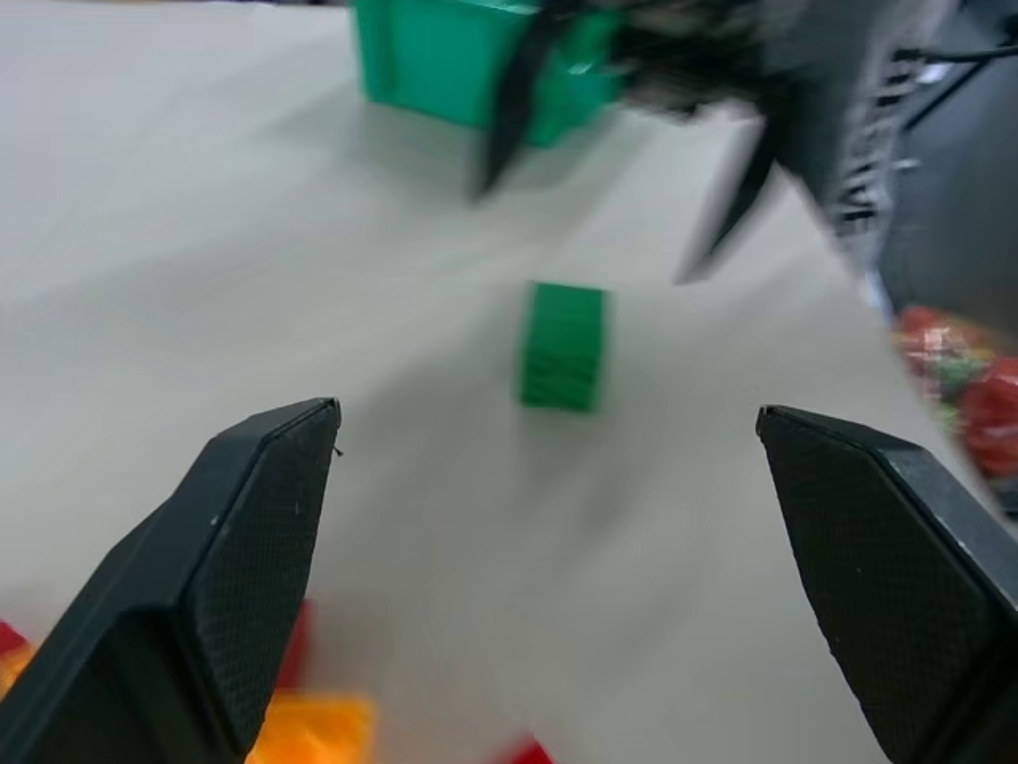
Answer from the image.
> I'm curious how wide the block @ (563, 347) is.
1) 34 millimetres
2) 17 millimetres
1
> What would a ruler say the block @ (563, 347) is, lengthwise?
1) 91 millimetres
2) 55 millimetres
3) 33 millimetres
2
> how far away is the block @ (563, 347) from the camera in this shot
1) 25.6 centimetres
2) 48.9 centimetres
1
